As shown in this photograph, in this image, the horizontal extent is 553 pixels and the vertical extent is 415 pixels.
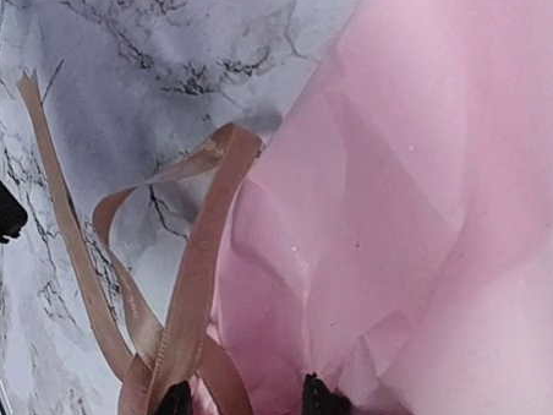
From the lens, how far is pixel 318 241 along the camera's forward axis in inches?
4.71

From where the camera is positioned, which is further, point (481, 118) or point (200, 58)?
point (200, 58)

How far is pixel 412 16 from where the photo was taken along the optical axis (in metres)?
0.117

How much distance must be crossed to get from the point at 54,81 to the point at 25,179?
55 mm

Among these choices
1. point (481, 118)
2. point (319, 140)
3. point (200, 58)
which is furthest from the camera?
point (200, 58)

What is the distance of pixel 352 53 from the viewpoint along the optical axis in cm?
12.6

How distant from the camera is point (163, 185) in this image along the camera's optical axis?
6.20 inches

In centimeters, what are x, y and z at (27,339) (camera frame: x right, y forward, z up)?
(-12.6, 18.3, -6.9)

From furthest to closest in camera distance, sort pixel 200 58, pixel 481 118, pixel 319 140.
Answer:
pixel 200 58
pixel 319 140
pixel 481 118

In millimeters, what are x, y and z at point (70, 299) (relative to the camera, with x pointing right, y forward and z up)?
(-92, 172, -42)

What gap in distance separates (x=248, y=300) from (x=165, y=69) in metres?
0.103

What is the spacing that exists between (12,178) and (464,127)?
0.217 m

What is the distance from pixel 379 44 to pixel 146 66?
0.101 metres

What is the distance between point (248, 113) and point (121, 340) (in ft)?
0.338

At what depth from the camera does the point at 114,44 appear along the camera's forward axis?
0.588 ft

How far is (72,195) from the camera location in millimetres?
178

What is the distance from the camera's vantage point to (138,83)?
16.9cm

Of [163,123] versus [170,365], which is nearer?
[170,365]

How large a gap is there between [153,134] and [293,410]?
0.377 feet

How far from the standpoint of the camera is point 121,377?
156mm

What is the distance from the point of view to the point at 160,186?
0.158 metres

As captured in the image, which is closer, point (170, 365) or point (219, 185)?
point (170, 365)

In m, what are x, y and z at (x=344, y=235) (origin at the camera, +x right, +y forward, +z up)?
(0.019, 0.117, -0.008)
